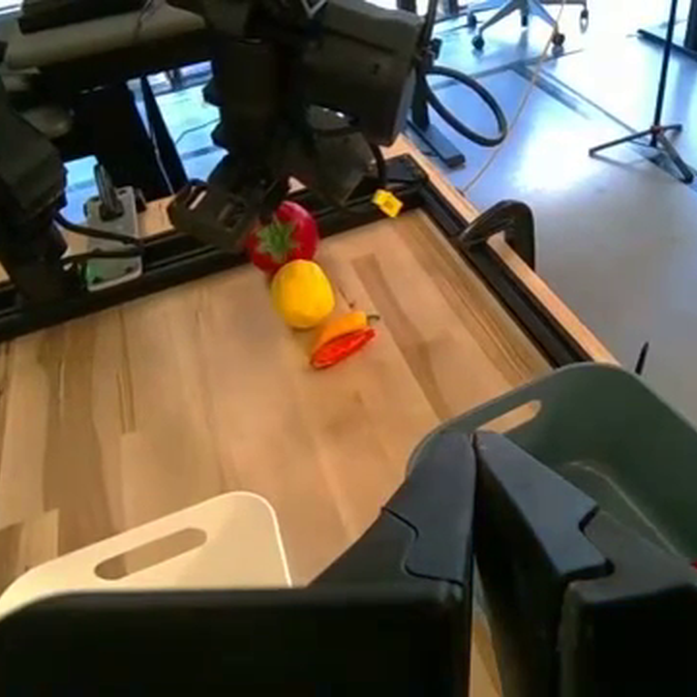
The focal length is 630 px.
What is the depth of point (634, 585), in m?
0.057
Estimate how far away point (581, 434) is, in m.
0.385
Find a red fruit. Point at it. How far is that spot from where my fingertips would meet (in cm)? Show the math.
Where the fingertips would meet: at (480, 456), depth ≈ 10.9 cm
Red fruit: at (281, 242), depth ≈ 55.4 cm
Forward = object depth - fingertip depth = 55.4 - 10.9 = 44.5 cm
Right of the fingertips ≈ -13.2 cm
Down from the fingertips ≈ -11.3 cm
Distance = √(forward² + right² + down²) = √(44.5² + (-13.2)² + (-11.3)²) = 47.8 cm
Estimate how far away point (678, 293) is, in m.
1.853
